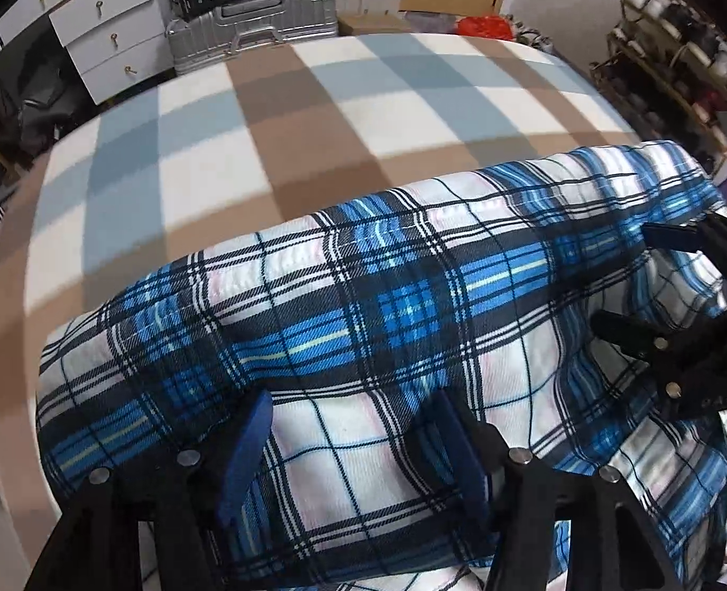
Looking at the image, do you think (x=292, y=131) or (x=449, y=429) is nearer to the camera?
(x=449, y=429)

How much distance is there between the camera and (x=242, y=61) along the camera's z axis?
0.21 meters

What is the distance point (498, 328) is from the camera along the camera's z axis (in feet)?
0.40

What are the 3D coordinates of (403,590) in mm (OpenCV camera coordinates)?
(19, 122, 93)

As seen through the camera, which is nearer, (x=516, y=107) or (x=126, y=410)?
(x=126, y=410)

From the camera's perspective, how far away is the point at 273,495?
9.8 centimetres

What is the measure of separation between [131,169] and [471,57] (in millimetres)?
300

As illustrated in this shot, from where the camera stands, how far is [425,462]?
10.7 cm

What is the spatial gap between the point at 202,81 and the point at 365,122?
14.5 centimetres

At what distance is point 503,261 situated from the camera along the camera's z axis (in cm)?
11.9

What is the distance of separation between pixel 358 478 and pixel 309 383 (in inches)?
1.54

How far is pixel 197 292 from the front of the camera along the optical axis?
102 mm

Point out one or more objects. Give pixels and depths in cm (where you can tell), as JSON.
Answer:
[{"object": "silver suitcase", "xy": [251, 20]}, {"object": "checked bed cover", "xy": [257, 126], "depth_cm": 17.6}, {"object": "blue plaid shirt", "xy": [378, 332], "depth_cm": 11.1}]

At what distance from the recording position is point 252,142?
0.556ft

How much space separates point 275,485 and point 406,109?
22.3 cm

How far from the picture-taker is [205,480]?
0.07 metres

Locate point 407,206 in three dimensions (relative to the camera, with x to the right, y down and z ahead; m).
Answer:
(0.017, -0.035, 0.123)
